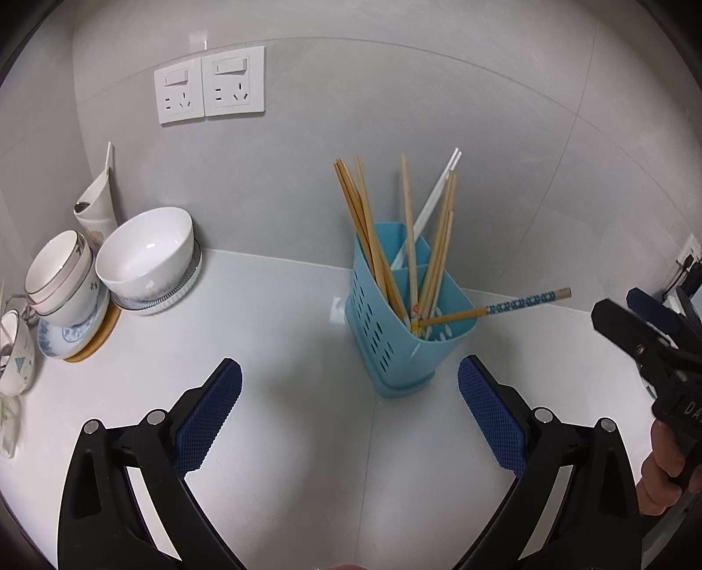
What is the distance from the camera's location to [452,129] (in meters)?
0.254

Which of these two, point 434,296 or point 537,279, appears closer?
point 434,296

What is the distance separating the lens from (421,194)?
32.3 centimetres

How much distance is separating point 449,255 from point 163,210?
47.4 cm

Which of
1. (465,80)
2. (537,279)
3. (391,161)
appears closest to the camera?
(465,80)

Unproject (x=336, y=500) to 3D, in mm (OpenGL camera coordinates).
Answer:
(-13, -221, -214)

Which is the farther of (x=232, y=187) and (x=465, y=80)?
(x=232, y=187)

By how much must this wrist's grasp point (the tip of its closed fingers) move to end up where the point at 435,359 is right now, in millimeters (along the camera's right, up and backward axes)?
(81, -33, -109)

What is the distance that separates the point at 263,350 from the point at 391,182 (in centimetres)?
26.7

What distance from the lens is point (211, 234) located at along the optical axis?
41.1cm

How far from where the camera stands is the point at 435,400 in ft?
0.989

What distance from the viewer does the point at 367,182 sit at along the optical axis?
0.321 m

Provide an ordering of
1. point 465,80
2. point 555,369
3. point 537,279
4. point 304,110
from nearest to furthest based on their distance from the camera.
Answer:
1. point 465,80
2. point 304,110
3. point 555,369
4. point 537,279

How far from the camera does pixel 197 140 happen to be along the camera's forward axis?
287 mm

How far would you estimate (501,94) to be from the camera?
0.207 m

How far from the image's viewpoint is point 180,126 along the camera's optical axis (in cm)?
27.0

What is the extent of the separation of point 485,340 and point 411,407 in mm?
164

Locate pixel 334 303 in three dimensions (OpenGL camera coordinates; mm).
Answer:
(-21, -23, -387)

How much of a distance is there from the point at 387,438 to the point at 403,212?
0.282 m

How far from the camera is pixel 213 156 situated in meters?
0.306

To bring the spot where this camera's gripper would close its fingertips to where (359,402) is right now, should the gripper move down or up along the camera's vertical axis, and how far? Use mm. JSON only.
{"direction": "down", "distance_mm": 100}

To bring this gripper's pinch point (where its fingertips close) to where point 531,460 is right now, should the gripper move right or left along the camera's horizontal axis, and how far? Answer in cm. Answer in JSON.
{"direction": "right", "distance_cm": 4.7}

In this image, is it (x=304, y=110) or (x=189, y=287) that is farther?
(x=189, y=287)

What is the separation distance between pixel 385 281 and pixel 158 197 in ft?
1.325

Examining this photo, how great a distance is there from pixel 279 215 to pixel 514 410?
1.211 ft

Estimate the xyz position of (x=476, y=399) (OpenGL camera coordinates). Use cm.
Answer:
(4.9, -4.3, -8.9)

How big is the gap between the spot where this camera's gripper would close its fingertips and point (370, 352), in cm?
18.5
